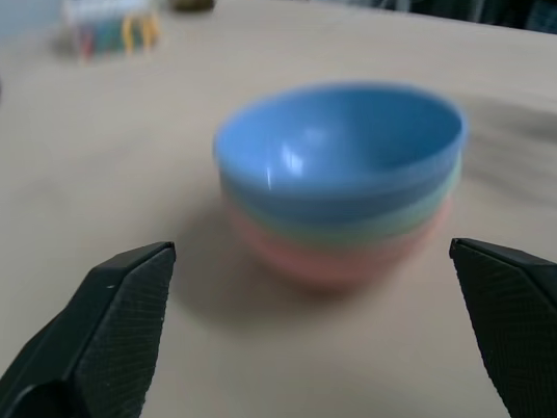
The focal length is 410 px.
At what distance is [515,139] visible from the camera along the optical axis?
0.37 meters

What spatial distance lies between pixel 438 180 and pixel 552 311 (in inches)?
5.32

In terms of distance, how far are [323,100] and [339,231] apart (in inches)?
4.88

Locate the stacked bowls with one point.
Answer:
[339, 181]

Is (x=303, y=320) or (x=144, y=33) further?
(x=144, y=33)

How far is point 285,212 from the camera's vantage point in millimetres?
189

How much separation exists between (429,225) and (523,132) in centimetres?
24.2

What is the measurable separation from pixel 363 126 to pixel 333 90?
3.1cm

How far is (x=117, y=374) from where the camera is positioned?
0.07m

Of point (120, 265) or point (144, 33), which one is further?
point (144, 33)

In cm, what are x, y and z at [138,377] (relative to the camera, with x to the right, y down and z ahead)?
(-2.6, 3.2, 7.6)

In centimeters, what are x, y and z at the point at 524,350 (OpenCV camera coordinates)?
(4.4, 2.6, 7.3)

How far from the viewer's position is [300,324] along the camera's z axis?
0.745 ft

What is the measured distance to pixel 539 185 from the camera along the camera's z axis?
32.1 cm

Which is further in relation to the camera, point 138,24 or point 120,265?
point 138,24

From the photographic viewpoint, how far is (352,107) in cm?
27.9

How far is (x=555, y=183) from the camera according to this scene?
1.058 ft

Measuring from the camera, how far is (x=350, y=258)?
0.20 meters
